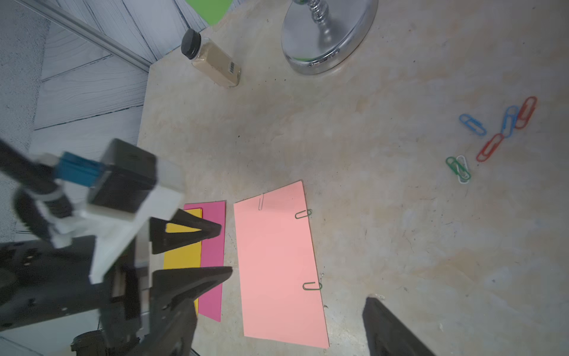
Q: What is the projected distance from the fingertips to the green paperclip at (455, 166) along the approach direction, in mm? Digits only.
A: 131
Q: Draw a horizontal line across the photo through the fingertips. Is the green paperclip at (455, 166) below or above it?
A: above
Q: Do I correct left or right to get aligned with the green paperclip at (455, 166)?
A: right
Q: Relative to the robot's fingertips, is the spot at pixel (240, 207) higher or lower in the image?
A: higher
